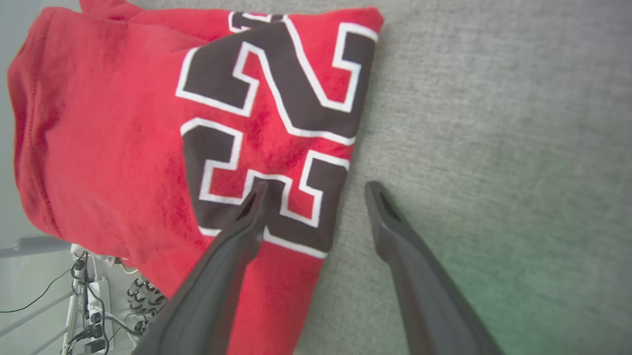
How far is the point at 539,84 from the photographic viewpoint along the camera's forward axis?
0.237 ft

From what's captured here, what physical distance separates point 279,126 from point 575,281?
113 millimetres

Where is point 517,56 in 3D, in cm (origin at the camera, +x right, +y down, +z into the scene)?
(6.5, -3.8, 7.5)

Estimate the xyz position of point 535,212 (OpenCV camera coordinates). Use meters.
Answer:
(0.069, 0.012, 0.073)

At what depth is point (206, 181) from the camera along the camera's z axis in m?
0.102

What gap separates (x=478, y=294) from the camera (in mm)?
81

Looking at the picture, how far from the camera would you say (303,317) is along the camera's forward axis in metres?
0.116

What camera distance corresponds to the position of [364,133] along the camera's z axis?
96 millimetres

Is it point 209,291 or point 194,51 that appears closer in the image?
point 209,291

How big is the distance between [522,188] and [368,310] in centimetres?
7.2

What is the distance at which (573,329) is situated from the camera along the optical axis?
2.72 inches

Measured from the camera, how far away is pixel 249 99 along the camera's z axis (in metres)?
0.100

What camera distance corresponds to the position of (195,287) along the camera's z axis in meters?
0.062

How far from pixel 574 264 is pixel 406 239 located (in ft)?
0.171

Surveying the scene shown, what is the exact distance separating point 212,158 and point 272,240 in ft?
0.145

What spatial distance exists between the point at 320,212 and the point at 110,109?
134 mm

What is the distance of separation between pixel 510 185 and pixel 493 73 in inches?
1.46

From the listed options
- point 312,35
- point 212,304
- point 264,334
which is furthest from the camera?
point 264,334

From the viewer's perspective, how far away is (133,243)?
13.1 centimetres

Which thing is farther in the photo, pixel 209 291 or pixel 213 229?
pixel 213 229

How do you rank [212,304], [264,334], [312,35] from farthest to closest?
[264,334]
[312,35]
[212,304]

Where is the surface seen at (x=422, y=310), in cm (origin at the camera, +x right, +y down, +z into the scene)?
(2.6, 3.3, 5.8)

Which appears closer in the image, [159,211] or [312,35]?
[312,35]
